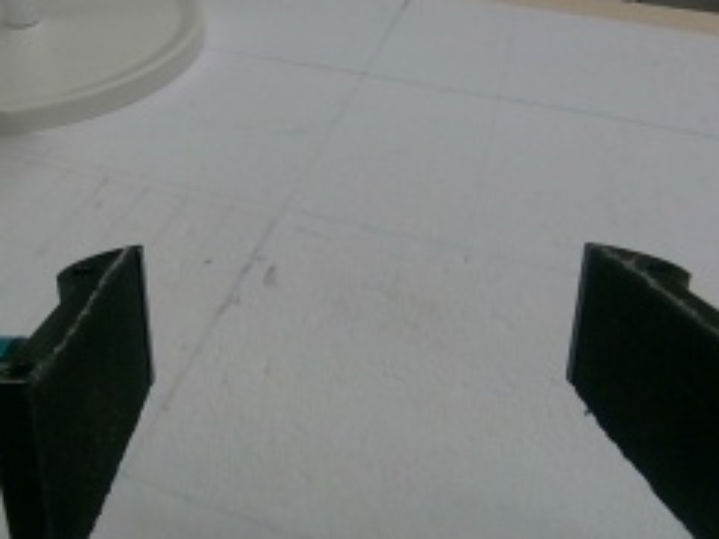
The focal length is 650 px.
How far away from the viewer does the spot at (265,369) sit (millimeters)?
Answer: Close to 208 millimeters.
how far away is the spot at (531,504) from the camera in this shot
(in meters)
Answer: Looks like 0.183 meters.
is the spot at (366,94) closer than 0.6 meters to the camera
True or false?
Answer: true
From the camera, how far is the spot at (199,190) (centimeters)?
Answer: 27.2 centimeters.
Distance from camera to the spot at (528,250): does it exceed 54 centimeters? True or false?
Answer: false
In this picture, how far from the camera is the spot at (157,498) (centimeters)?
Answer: The spot at (157,498) sits about 17.3 centimeters away.
